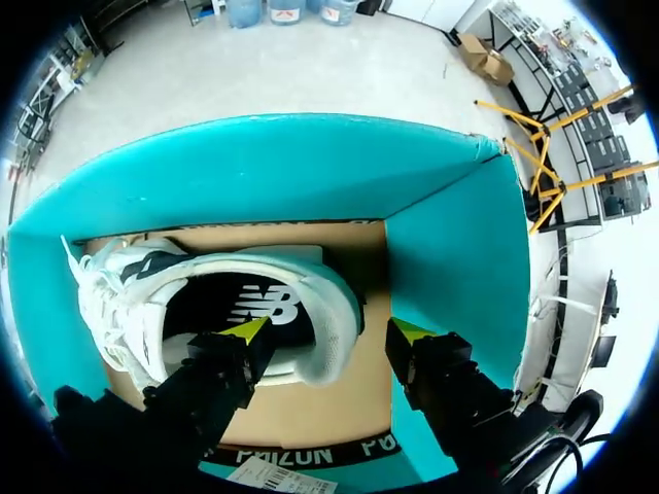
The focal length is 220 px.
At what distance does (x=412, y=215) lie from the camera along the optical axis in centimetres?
15.4

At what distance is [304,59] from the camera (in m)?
0.208

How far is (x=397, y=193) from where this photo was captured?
119 millimetres

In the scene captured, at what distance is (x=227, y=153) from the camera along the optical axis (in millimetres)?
61

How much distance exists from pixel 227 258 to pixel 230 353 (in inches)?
2.17

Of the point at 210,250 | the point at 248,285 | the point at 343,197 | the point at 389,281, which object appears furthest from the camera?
the point at 389,281

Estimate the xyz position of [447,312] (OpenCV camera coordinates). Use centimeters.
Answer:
(7.2, 4.3, 11.7)

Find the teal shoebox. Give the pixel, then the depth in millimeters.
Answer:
(268, 169), 77 millimeters

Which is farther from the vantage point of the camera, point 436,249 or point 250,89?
point 250,89

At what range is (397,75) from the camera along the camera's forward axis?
0.230 m

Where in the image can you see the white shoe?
(134, 297)

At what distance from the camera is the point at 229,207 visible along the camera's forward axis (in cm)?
11.6

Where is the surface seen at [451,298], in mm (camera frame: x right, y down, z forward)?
(72, 34, 114)

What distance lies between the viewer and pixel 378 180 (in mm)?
97

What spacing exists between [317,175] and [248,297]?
4.12 inches

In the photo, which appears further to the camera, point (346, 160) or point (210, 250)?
point (210, 250)

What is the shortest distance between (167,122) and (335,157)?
0.250 metres

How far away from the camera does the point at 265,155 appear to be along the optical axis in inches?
2.63

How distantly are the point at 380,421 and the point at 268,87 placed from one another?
41.9 centimetres
